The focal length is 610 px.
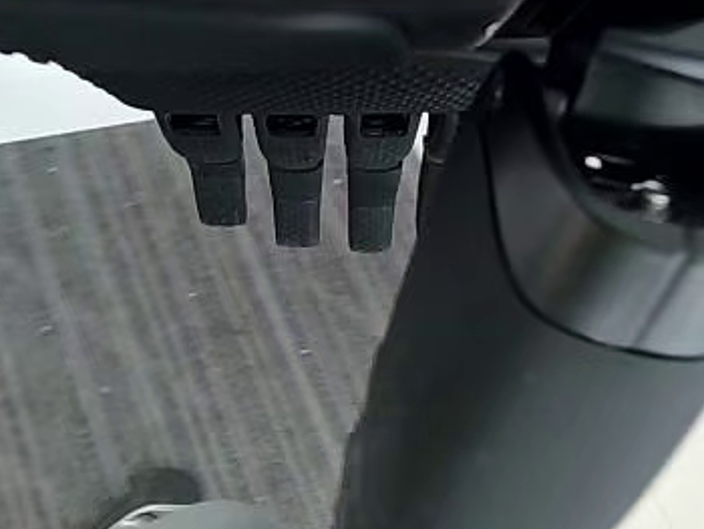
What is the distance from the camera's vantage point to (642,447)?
6.4 centimetres

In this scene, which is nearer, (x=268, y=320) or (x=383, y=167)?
(x=383, y=167)

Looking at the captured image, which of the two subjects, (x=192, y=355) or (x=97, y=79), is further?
(x=192, y=355)

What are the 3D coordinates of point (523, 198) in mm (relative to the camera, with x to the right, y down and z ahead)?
(15, -6, 54)

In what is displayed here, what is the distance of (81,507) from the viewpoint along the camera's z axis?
1.722 ft

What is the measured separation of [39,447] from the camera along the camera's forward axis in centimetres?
53.0

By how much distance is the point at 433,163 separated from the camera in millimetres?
108

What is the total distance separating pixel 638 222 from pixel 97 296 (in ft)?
1.951

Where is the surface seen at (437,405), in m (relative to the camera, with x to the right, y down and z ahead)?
(0.010, 0.016, 0.069)

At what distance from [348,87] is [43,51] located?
3.7 cm

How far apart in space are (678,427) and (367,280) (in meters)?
0.618

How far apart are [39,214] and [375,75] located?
59.8 cm

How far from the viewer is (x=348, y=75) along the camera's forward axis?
3.04 inches

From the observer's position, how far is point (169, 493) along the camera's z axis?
1.791 feet

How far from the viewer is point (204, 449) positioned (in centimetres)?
57.2

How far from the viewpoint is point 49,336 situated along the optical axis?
56.0 cm

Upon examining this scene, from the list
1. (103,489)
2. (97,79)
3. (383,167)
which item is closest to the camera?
(97,79)

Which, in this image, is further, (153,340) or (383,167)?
(153,340)

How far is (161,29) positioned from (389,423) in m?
0.052

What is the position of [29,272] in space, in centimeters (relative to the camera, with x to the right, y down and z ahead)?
(-30.2, 0.7, 56.9)

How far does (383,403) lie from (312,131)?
62mm

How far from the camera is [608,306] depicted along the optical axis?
0.176ft

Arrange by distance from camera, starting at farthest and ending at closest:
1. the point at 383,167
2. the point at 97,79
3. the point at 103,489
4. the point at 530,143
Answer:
1. the point at 103,489
2. the point at 383,167
3. the point at 97,79
4. the point at 530,143
